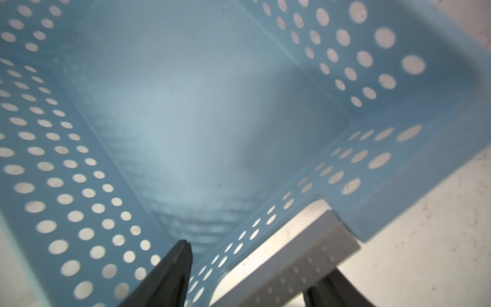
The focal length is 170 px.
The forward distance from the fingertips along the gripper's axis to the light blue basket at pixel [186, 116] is 9.3 cm.
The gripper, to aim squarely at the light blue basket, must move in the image up.
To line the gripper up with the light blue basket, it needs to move 5.3 cm left.
